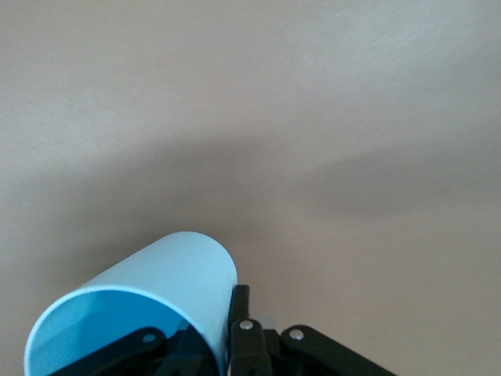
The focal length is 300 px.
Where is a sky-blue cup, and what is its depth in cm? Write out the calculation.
Position in the image: (178, 282)
Opposite edges: (51, 304), (229, 303)
Span in pixels = √((229 - 51)² + (304 - 303)²) = 178 px
Actual span ≈ 7.4 cm
Depth = focal length × actual span / span in pixels = 300 × 7.4 / 178 = 12.5 cm
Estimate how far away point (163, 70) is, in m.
0.304
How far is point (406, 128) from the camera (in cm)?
30.8
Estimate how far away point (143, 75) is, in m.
0.303
